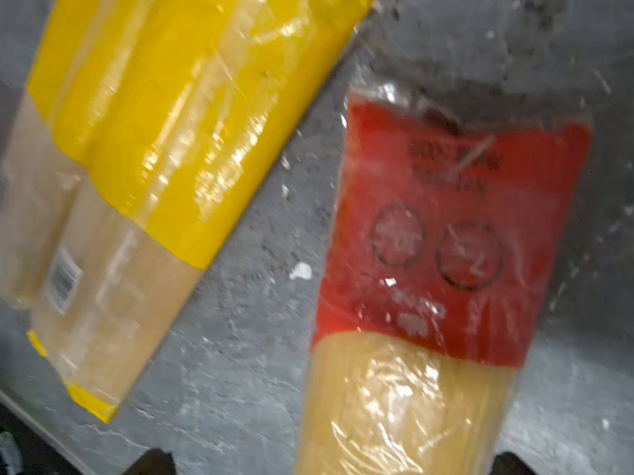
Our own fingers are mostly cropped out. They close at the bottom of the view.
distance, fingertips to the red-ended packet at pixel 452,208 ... 8.1 cm
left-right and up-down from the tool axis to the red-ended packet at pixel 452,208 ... right 4.1 cm / up 4.5 cm
